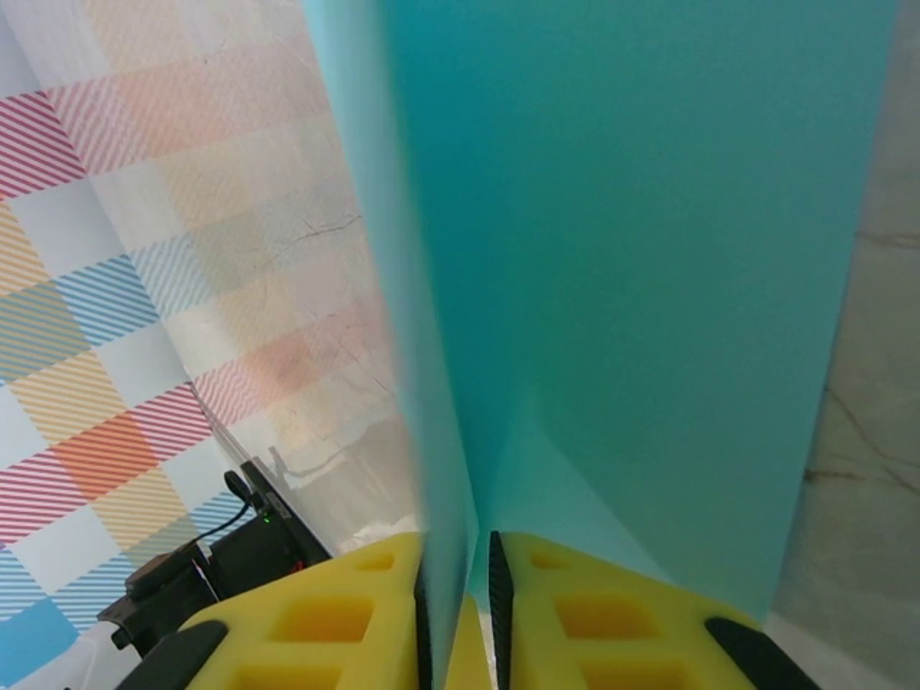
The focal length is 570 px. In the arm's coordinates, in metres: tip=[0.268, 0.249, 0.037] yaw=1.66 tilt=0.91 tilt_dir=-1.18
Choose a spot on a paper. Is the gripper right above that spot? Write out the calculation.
Paper: at (647, 259)
Where the gripper would land: (578, 469)
Error right in the image ~ 0.005 m
Error up in the image ~ 0.049 m
Image right, in the arm's axes = (cos(yaw), sin(yaw)) = (cos(1.66), sin(1.66)) = (-0.089, 0.996)
Image up, in the arm's axes = (-sin(yaw), cos(yaw)) = (-0.996, -0.089)
Move = error right * image right + error up * image up = 0.005 * (-0.089, 0.996) + 0.049 * (-0.996, -0.089) = (-0.049, 0.001) m
New position = tip + move = (0.268, 0.249) + (-0.049, 0.001) = (0.219, 0.250) m
Length of the move = sqrt((-0.049)**2 + 0.001**2) = 0.049 m
Lined up (within 0.02 m)? 0.049 >= 0.02, so no
